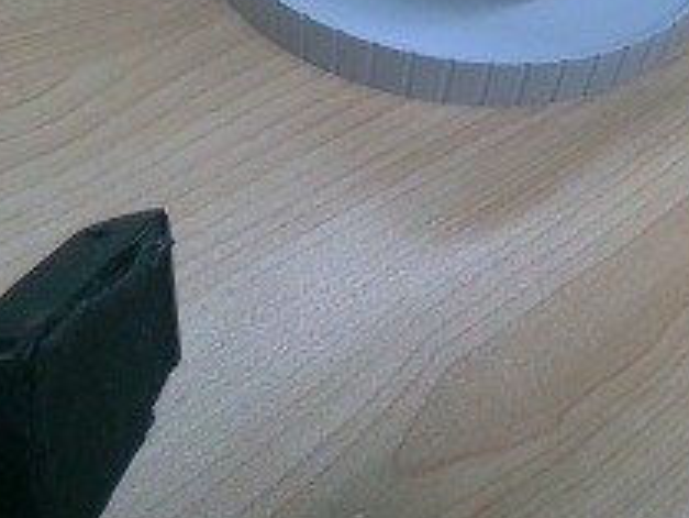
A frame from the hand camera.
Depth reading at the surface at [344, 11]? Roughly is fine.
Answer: ~188 mm
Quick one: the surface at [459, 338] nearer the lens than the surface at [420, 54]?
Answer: Yes
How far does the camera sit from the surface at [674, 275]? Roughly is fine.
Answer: ~167 mm
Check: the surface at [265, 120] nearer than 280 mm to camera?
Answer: Yes
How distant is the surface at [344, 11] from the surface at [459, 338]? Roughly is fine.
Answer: ~93 mm
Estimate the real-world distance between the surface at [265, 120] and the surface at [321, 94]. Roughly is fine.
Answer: ~17 mm
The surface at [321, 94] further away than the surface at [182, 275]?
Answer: Yes
